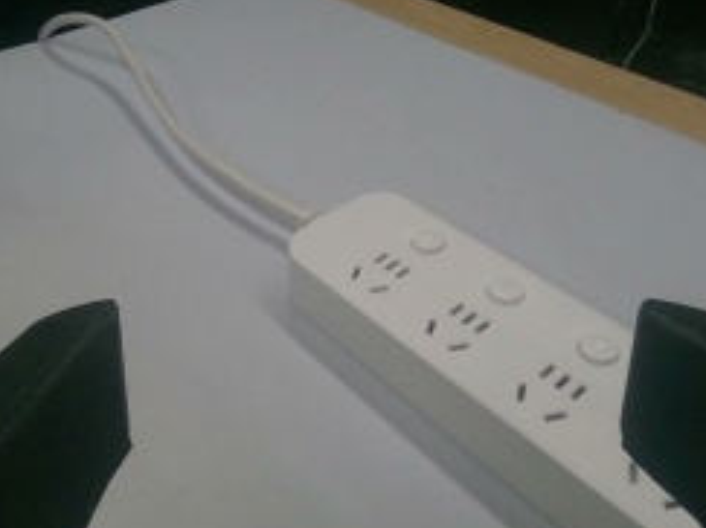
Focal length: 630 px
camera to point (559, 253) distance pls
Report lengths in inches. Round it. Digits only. 13
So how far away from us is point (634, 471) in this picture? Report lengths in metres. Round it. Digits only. 0.20
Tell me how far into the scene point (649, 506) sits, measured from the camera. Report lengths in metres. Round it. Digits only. 0.19
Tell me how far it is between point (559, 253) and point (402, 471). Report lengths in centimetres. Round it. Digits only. 15
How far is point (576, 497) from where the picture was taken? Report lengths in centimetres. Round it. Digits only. 20
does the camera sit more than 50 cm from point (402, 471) No.
